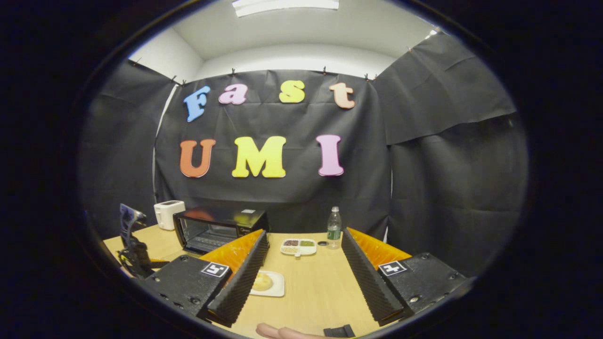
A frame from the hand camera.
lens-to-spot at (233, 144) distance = 36 in
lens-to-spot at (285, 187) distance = 36 in
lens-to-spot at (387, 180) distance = 38 in
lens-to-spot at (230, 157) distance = 36 in
